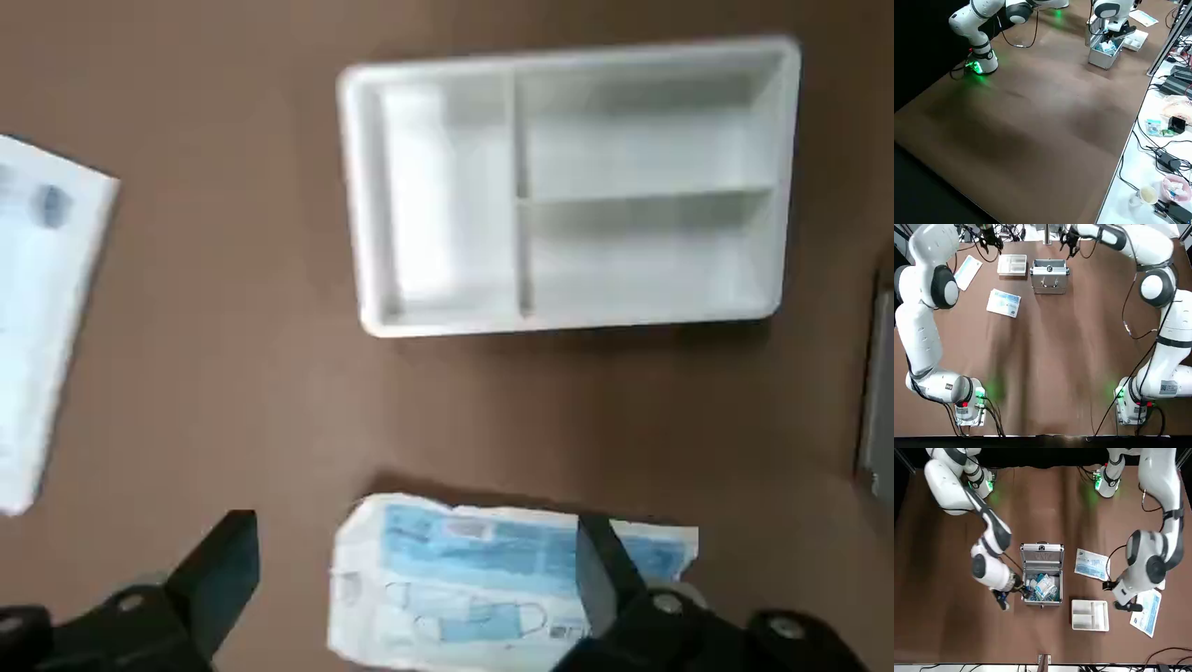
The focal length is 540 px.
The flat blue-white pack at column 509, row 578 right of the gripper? yes
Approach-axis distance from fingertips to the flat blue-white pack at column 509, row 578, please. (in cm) 19.6
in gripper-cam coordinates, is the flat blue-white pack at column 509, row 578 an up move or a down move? down
